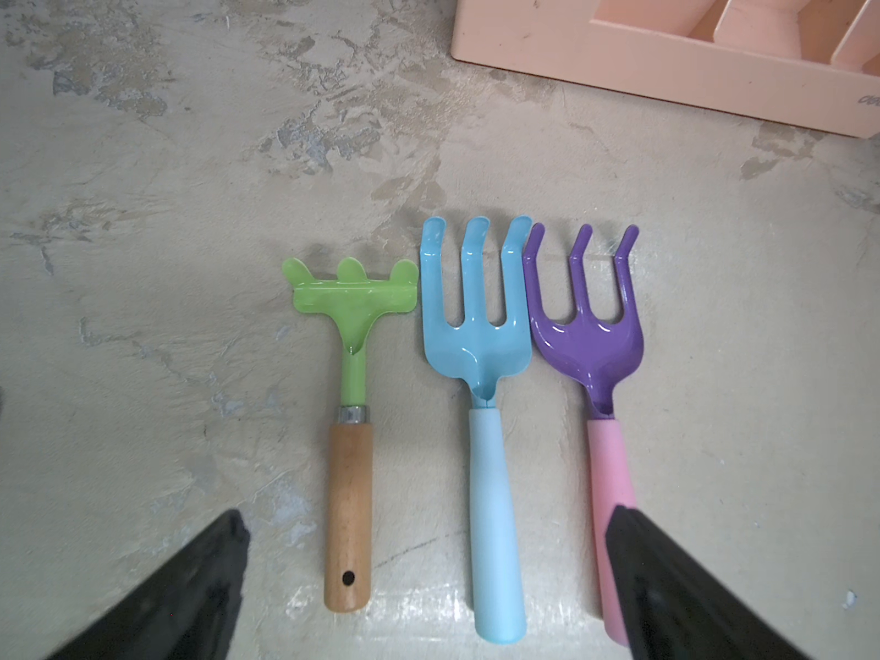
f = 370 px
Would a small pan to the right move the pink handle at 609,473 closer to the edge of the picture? no
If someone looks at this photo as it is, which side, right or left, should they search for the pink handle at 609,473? right
